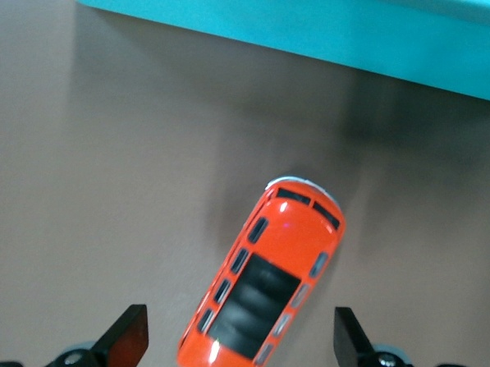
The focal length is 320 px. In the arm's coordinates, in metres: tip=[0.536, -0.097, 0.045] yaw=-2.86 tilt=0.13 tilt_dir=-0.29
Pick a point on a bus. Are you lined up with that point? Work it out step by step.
Bus: at (263, 283)
Where the gripper would land: (243, 313)
Gap right in the picture ~ 0.010 m
Gap up in the picture ~ 0.018 m
Picture right, in the arm's axes = (cos(yaw), sin(yaw)) = (cos(-2.86), sin(-2.86)) = (-0.961, -0.278)
Picture up, in the arm's axes = (-sin(yaw), cos(yaw)) = (0.278, -0.961)
Move = gap right * picture right + gap up * picture up = 0.010 * (-0.961, -0.278) + 0.018 * (0.278, -0.961) = (-0.005, -0.020) m
Goal = tip + move = (0.536, -0.097) + (-0.005, -0.020) = (0.531, -0.117) m
Distance to move = sqrt((-0.005)**2 + (-0.020)**2) = 0.021 m
Lined up (within 0.02 m)? 0.021 >= 0.02, so no
